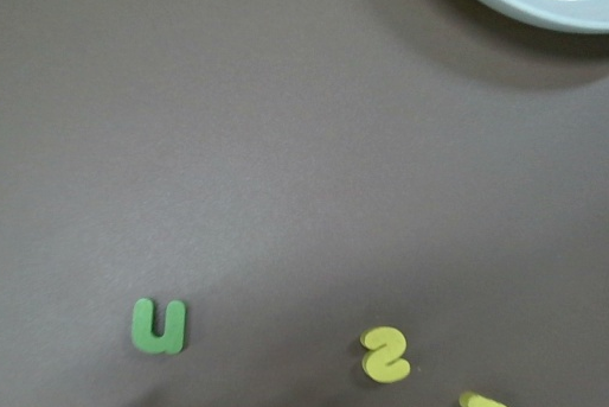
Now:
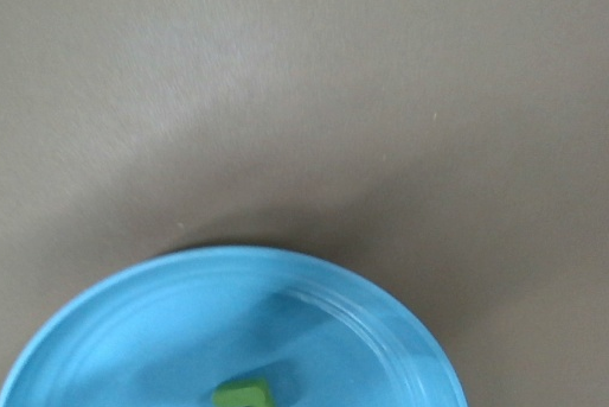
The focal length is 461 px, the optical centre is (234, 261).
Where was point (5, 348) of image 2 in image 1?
out of view
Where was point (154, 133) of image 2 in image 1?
out of view
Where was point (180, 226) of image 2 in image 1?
out of view
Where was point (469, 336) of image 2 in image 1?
out of view
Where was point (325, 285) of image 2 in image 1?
out of view
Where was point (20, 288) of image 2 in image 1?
out of view
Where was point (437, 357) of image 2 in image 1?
out of view
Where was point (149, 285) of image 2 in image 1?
out of view
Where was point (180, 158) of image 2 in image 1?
out of view
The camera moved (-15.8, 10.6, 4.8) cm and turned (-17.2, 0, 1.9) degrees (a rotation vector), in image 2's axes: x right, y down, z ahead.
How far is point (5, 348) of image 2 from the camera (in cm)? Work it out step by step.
In image 1: out of view, so can't triangulate
Depth by eye ≈ 19.8 cm
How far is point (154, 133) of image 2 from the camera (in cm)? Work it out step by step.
In image 1: out of view, so can't triangulate
Depth by eye ≈ 18.0 cm
